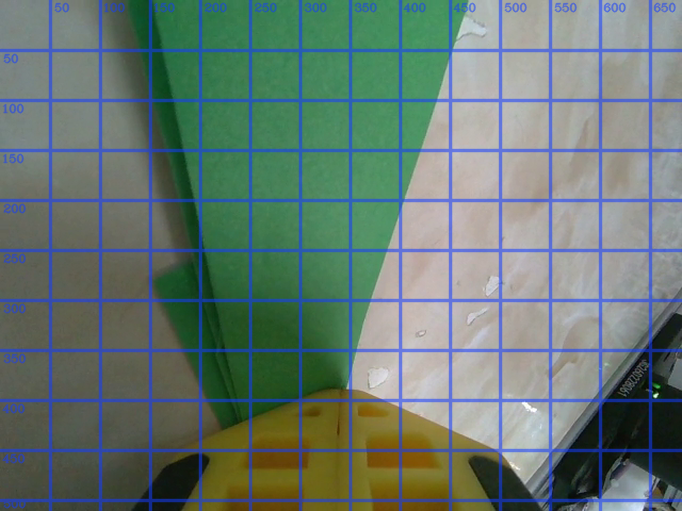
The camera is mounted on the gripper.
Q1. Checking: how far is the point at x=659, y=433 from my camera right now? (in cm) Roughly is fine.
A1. roughly 27 centimeters

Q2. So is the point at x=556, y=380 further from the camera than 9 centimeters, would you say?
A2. yes

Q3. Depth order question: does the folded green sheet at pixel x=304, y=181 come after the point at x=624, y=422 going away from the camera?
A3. no

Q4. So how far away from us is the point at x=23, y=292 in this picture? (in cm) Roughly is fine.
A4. roughly 5 centimeters

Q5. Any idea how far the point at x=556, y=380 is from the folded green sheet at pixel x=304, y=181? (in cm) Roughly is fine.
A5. roughly 18 centimeters

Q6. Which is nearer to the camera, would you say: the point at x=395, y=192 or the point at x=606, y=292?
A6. the point at x=395, y=192

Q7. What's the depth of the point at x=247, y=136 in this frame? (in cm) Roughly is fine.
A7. roughly 6 centimeters

